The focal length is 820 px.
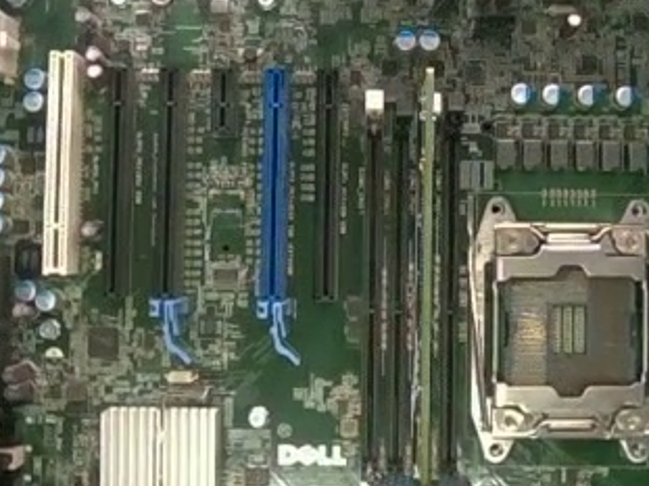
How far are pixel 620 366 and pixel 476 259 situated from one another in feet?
0.231

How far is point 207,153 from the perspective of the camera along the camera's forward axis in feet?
1.079

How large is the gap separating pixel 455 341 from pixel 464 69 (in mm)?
108

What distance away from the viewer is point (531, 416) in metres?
0.319

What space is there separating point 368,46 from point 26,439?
205mm

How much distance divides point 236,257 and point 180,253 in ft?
0.072

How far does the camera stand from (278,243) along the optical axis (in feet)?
1.052

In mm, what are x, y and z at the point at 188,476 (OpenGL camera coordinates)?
(-51, -89, -322)

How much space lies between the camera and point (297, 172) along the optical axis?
32.7 centimetres

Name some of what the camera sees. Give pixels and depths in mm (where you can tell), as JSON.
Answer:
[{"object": "ram", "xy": [428, 263]}, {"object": "CPU socket", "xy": [572, 324], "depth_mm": 318}]

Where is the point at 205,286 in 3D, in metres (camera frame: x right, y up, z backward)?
(-0.046, -0.017, -0.329)

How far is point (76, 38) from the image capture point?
1.086 feet

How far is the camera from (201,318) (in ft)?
1.081

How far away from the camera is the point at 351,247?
0.325 m

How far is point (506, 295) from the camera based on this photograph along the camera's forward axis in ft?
1.048
